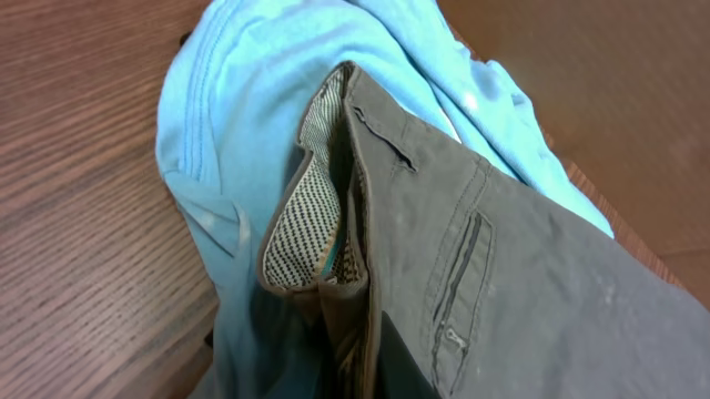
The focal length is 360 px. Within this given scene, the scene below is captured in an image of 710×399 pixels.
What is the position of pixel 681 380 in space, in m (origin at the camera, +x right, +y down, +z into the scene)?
(0.235, 0.130, 0.256)

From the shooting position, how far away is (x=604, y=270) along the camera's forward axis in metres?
0.262

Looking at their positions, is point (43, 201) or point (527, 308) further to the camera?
point (527, 308)

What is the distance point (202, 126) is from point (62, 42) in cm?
9.0

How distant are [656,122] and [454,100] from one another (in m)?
0.210

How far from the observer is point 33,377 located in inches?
5.67

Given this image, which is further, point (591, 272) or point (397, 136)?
point (591, 272)

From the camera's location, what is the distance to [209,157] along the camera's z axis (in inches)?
7.47

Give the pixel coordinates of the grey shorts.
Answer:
(500, 276)

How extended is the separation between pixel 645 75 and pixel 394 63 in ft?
0.729

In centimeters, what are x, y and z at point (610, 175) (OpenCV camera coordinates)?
(25.4, -2.2, 35.0)

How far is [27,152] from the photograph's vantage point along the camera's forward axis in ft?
0.555

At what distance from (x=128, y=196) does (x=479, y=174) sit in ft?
0.674

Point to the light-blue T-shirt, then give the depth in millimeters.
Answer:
(222, 166), 190 millimeters

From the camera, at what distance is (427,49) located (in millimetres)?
226

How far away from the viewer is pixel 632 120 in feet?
1.024

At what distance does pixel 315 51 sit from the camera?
202 millimetres

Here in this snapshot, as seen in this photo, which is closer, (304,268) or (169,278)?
(304,268)

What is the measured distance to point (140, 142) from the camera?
0.192 metres
